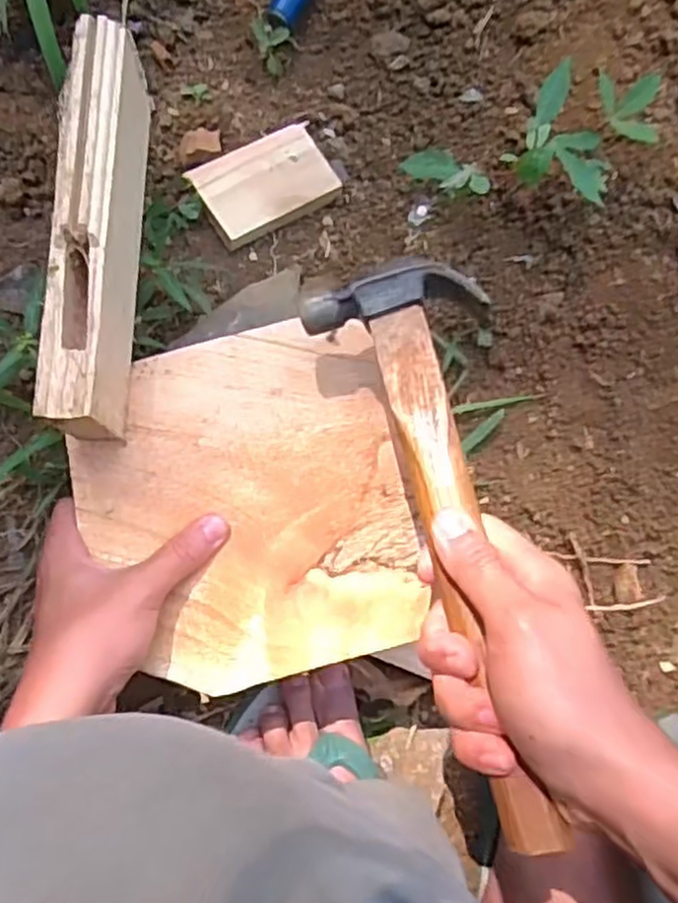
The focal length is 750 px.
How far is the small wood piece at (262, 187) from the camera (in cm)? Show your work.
Opposite edges: (208, 212), (323, 154)
Real span parallel to the image plane ≈ 9.7 cm
Apparent span = √((323 - 208)² + (212 - 154)²) = 129 px
Depth = focal length · real span / apparent span = 750 · 9.7 / 129 = 56.4 cm
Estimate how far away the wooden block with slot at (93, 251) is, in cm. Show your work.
Opposite edges: (115, 21), (77, 436)
Real span parallel to the image plane ≈ 23.0 cm
Apparent span = √((115 - 77)² + (436 - 21)²) = 417 px
Depth = focal length · real span / apparent span = 750 · 23.0 / 417 = 41.4 cm
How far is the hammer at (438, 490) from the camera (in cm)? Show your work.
Opposite edges: (344, 284), (569, 849)
Real span parallel to the image plane ≈ 28.6 cm
Apparent span = √((569 - 344)² + (849 - 284)²) = 608 px
Depth = focal length · real span / apparent span = 750 · 28.6 / 608 = 35.3 cm
